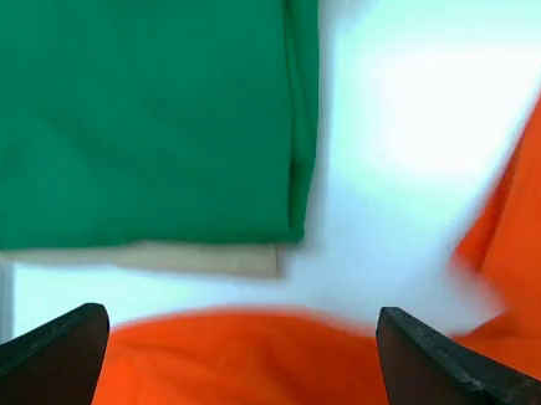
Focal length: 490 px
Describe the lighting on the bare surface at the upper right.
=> Very bright, with glare
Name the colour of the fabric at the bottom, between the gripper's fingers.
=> Orange
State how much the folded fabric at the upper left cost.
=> Can't tell from the photo
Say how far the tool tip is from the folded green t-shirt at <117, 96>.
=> 17.6 centimeters
